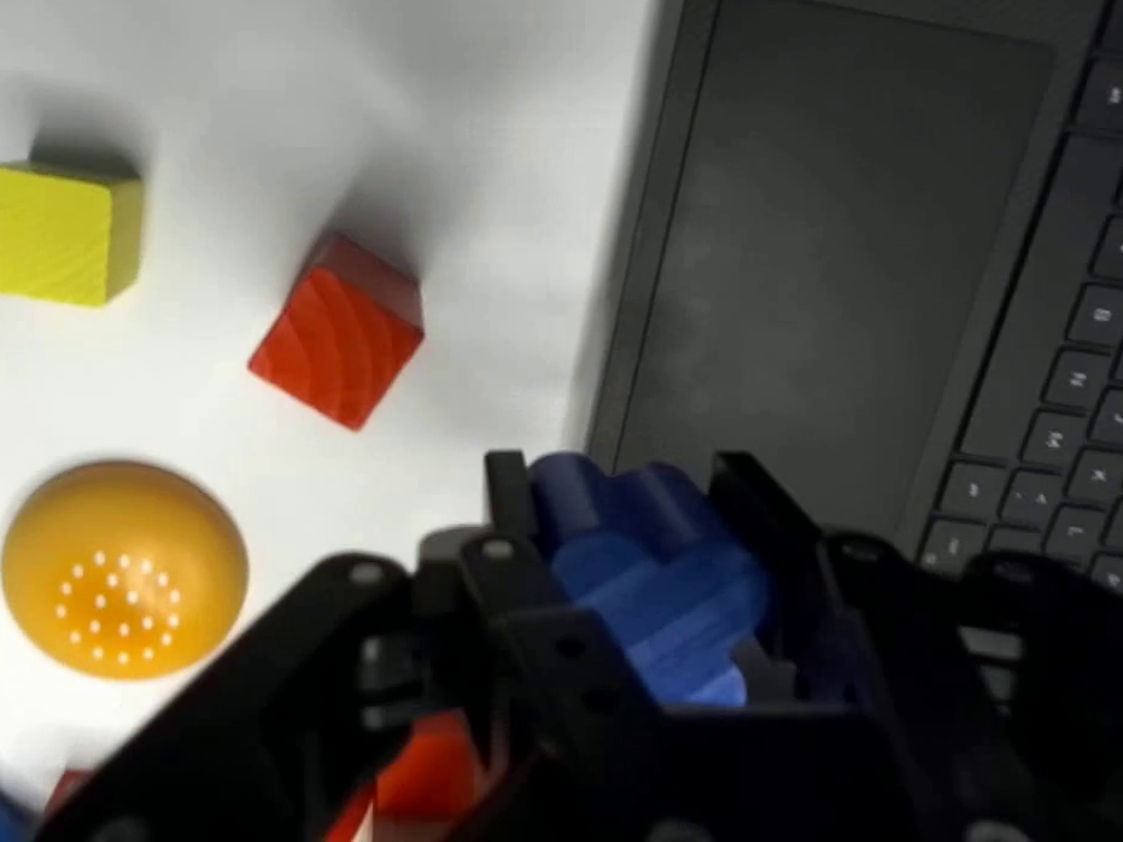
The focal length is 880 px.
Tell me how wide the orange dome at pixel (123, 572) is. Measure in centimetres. 7.0 centimetres
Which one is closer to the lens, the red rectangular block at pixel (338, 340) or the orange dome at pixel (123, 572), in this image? the red rectangular block
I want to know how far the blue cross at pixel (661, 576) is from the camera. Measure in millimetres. 139 millimetres
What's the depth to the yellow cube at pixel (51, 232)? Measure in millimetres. 207 millimetres
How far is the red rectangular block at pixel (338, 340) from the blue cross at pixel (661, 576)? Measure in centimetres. 8.8 centimetres
